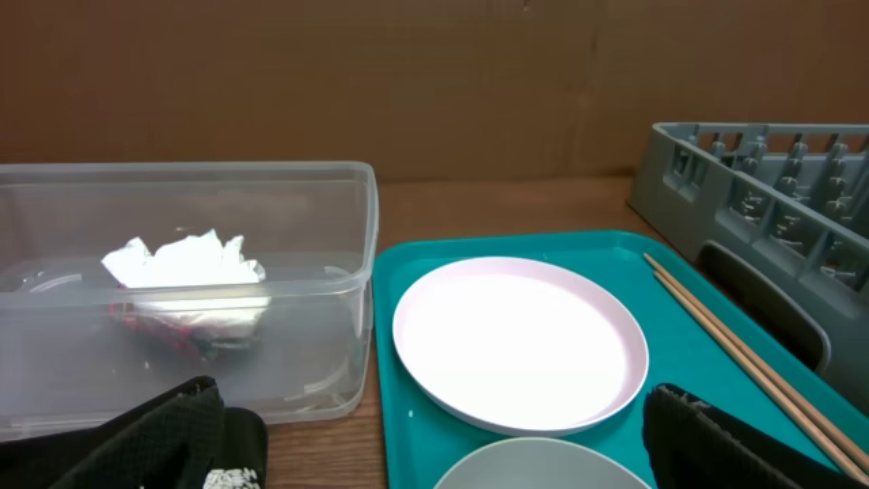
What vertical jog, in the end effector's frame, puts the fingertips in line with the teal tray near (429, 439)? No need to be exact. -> Move 15 cm down.
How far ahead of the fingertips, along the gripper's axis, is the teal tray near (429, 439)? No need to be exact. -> 12 cm from the fingertips.
